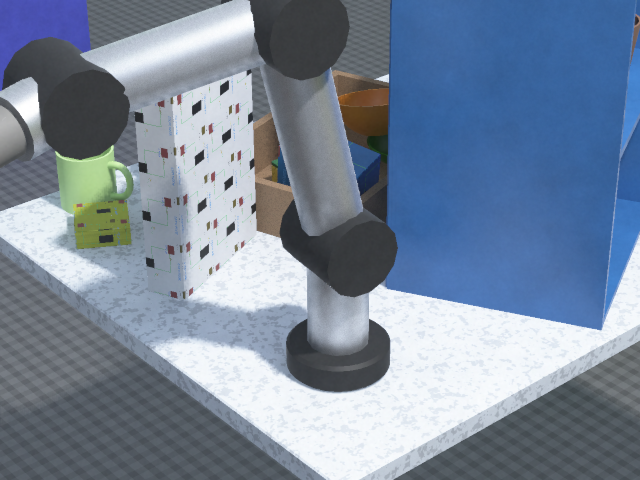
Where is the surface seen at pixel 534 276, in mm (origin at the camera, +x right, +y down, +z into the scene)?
(260, 44, 1775)

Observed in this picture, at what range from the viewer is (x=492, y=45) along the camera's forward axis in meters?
1.653

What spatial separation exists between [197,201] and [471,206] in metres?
0.338

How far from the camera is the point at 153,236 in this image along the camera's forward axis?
71.51 inches

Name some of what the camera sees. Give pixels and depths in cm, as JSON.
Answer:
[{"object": "mug", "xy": [91, 180], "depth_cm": 201.3}]

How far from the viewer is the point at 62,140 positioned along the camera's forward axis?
1.410m

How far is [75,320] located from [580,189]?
1817mm

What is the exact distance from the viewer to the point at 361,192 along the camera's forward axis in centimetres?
194.8

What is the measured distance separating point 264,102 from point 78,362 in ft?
4.558

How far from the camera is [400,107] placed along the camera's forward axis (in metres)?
1.733

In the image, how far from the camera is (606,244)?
1.718m

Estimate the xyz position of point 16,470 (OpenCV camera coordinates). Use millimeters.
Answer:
(-584, 444, 2822)

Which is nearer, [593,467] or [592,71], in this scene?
[592,71]

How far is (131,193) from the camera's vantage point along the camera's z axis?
2029 mm

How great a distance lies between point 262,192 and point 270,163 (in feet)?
0.691

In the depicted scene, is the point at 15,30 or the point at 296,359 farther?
the point at 15,30

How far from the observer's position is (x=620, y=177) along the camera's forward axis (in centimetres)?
203.4

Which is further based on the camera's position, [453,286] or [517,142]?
[453,286]
